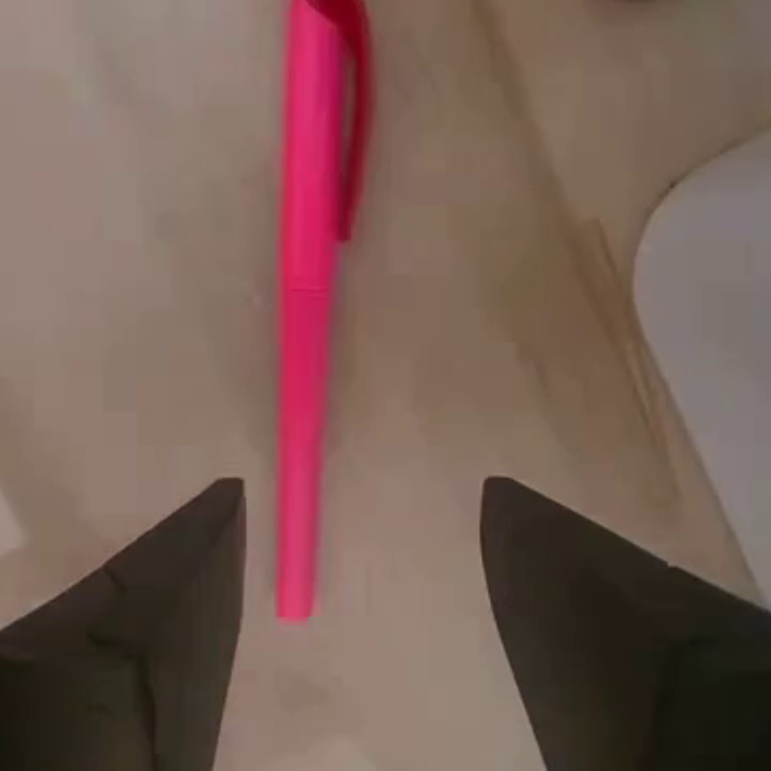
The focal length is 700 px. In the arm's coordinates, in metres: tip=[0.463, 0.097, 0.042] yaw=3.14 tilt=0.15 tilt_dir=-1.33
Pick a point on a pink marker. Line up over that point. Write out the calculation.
Pink marker: at (330, 31)
Where the gripper would land: (357, 430)
Gap right in the image ≈ -0.007 m
Gap up in the image ≈ 0.080 m
Image right, in the arm's axes = (cos(yaw), sin(yaw)) = (cos(3.14), sin(3.14)) = (-1.000, 0.002)
Image up, in the arm's axes = (-sin(yaw), cos(yaw)) = (-0.002, -1.000)
Move = gap right × image right + gap up × image up = -0.007 × (-1.000, 0.002) + 0.080 × (-0.002, -1.000) = (0.007, -0.080) m
Goal = tip + move = (0.463, 0.097) + (0.007, -0.080) = (0.470, 0.017) m
Distance to move = √(0.007² + (-0.080)²) = 0.080 m
Already lined up (within 0.02 m)? 0.080 ≥ 0.02, so no
